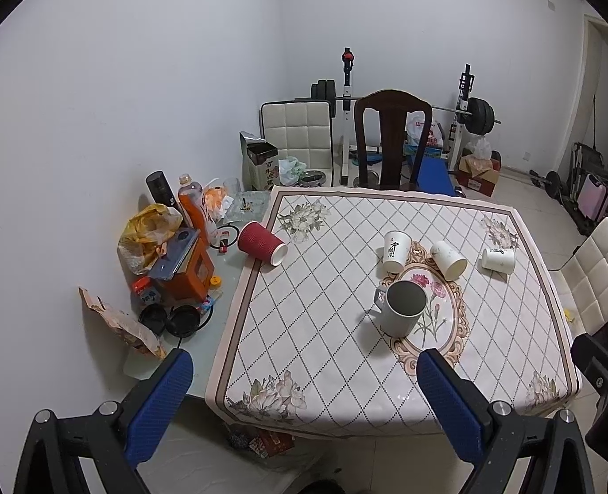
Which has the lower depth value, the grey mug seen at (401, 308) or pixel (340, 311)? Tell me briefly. I'd say the grey mug seen at (401, 308).
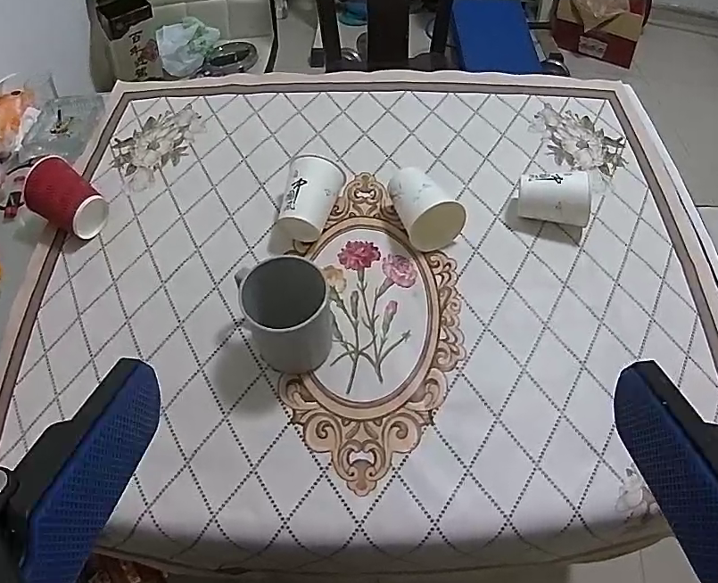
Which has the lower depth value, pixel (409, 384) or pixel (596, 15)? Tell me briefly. I'd say pixel (409, 384).
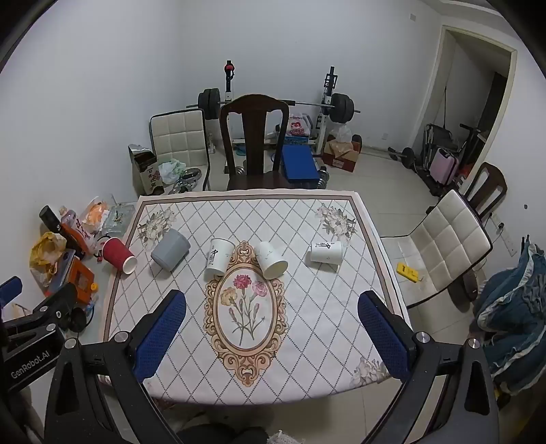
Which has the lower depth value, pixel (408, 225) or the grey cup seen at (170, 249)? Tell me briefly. I'd say the grey cup seen at (170, 249).
